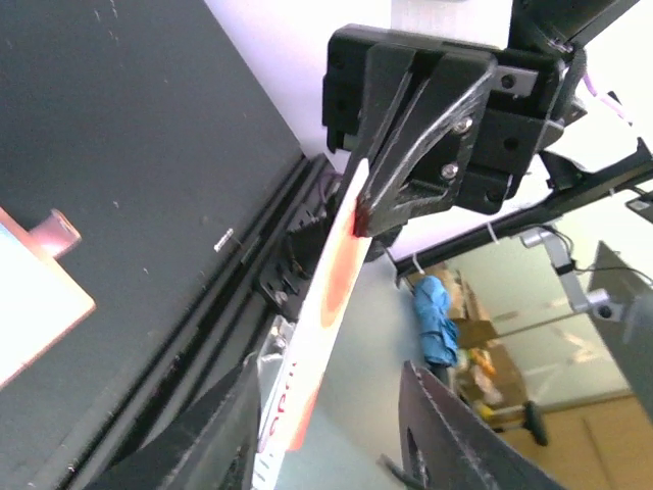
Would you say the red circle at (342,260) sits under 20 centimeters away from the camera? Yes
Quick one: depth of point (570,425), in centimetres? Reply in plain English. Around 340.7 centimeters.
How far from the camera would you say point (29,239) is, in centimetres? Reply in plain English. 25.5 centimeters from the camera.
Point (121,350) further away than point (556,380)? No
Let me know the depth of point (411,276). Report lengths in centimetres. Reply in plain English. Its depth is about 90.7 centimeters.
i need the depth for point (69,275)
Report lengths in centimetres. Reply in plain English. Maybe 27.6 centimeters.
